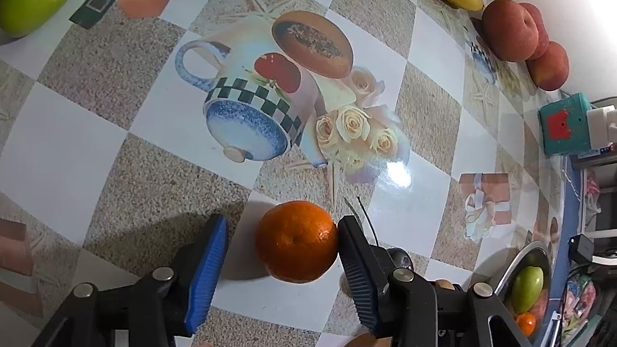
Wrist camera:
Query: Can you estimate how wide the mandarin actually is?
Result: 0.035 m.
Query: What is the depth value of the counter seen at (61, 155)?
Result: 0.106 m.
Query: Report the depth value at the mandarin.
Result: 0.106 m.
